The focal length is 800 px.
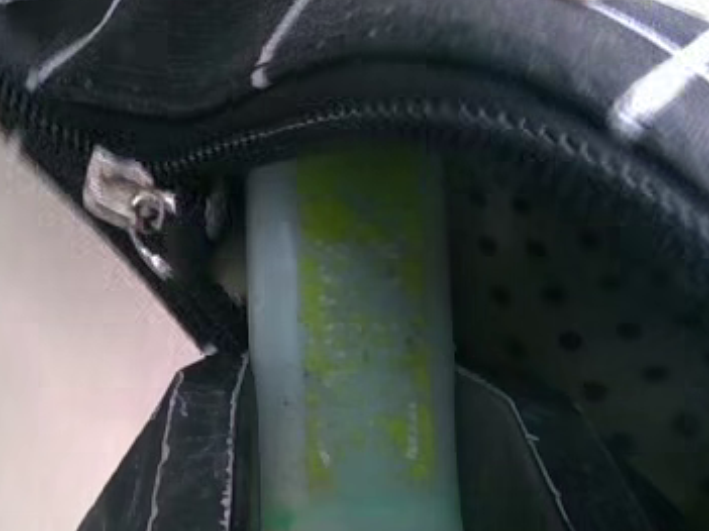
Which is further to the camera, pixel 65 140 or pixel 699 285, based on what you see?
pixel 65 140

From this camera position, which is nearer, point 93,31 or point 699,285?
point 699,285

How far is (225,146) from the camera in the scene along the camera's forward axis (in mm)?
84

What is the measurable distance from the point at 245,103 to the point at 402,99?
0.018m

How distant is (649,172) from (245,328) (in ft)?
0.162

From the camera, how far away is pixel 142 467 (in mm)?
69

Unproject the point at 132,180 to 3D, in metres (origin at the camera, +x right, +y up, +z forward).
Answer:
(-0.025, 0.010, 0.090)

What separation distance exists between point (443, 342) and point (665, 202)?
1.29 inches

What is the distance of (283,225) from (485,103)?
3.0 centimetres

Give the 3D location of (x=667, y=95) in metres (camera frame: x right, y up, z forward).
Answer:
(0.026, 0.014, 0.068)

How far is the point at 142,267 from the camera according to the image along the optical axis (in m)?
0.094

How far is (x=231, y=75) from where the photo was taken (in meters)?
0.084

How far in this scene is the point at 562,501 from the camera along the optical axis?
0.066m

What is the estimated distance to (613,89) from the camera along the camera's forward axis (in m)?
0.067

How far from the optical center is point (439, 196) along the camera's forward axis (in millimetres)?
93

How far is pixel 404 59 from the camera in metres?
0.074

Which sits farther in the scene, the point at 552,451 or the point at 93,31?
the point at 93,31

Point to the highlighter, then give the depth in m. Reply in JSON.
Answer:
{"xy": [346, 471], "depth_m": 0.087}
